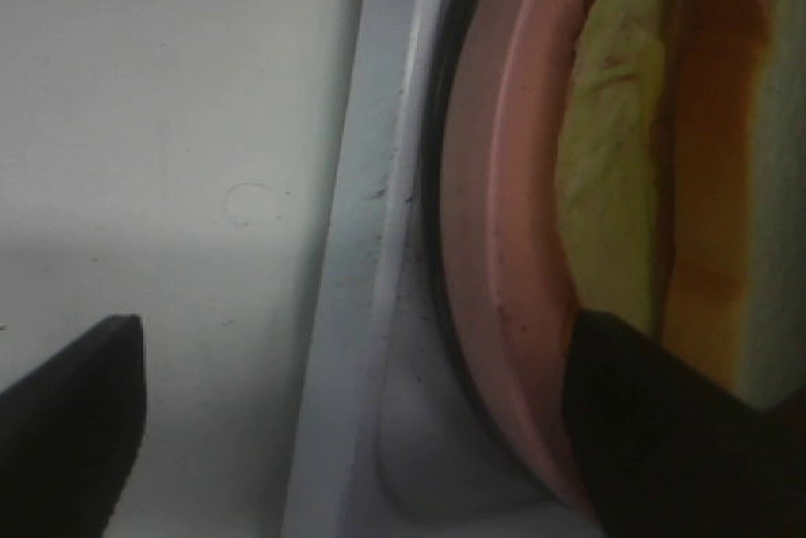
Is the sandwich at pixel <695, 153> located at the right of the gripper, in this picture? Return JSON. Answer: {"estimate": true}
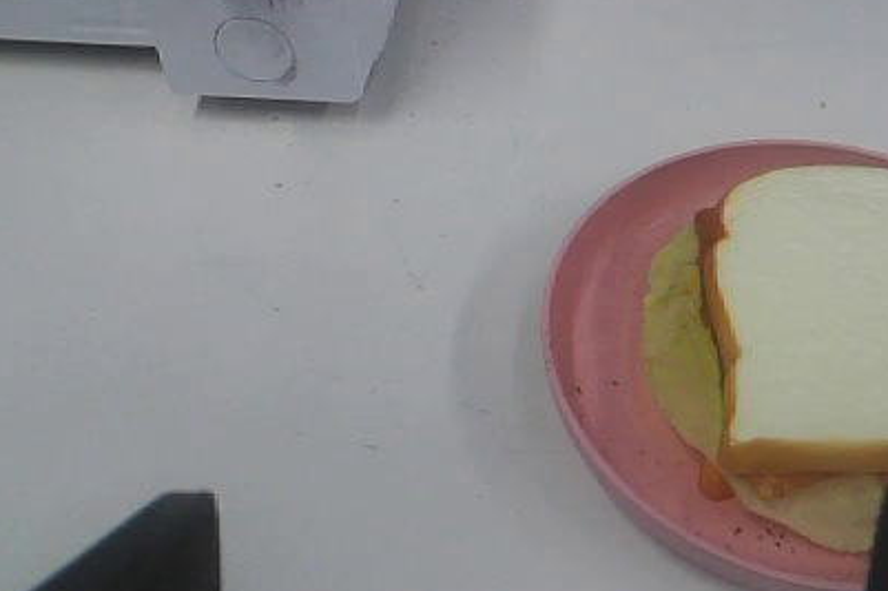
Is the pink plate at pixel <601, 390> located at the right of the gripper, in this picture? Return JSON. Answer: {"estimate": true}
